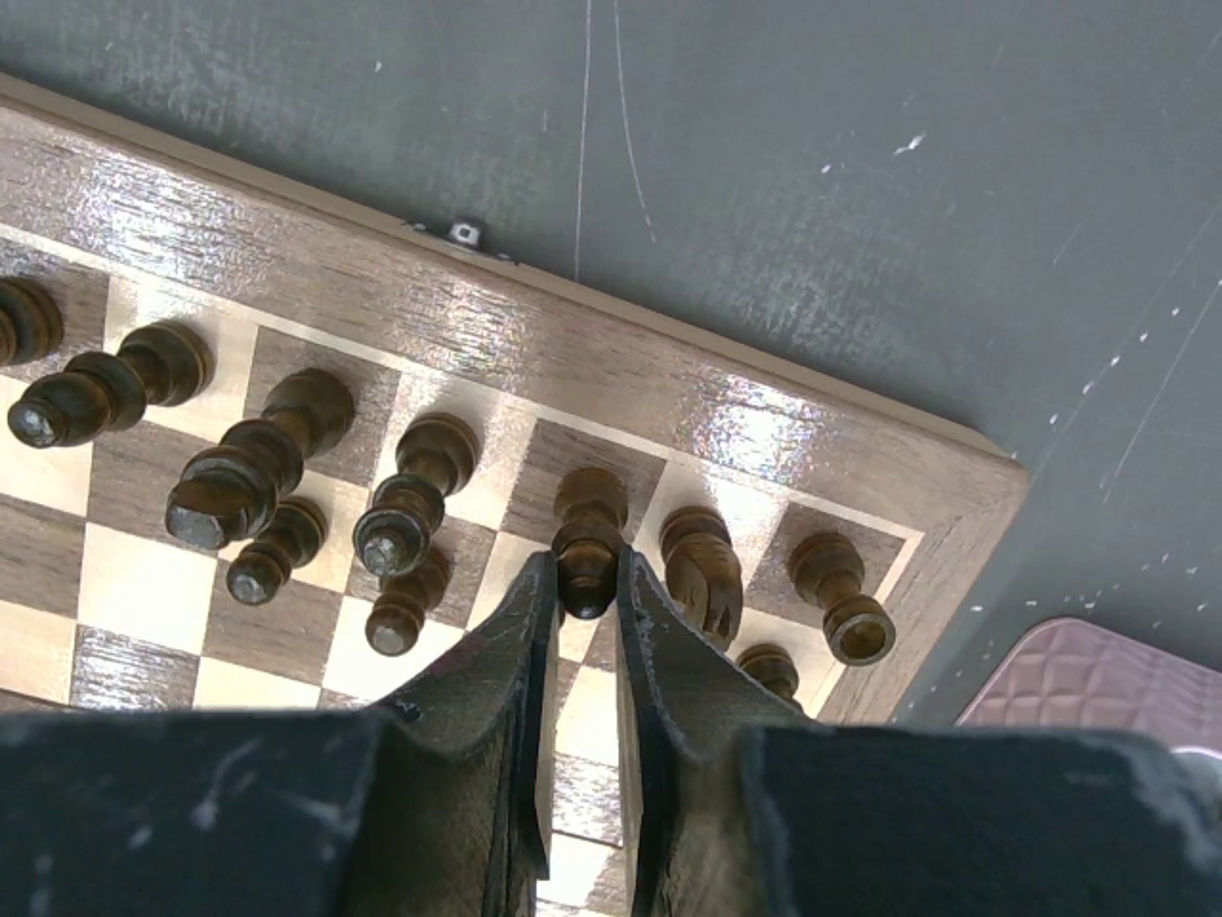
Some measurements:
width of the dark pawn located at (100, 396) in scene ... 1.4 cm
